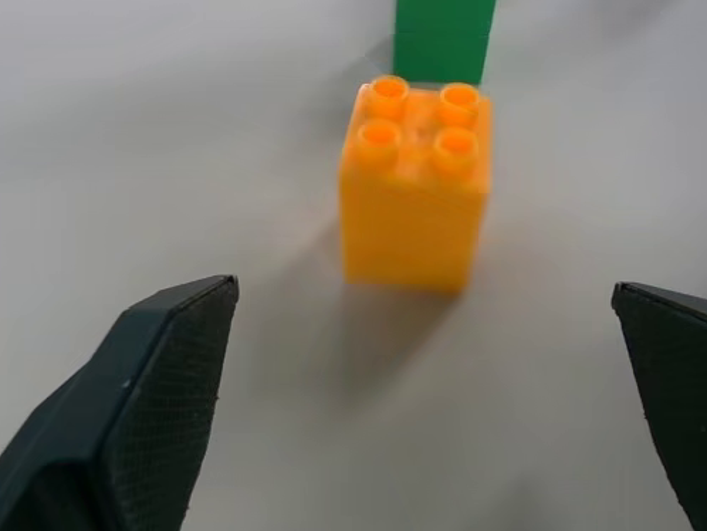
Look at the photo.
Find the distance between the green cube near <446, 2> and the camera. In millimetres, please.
~174 millimeters
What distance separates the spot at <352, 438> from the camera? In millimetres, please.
~115 millimeters
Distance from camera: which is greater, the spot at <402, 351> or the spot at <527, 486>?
The spot at <402, 351>
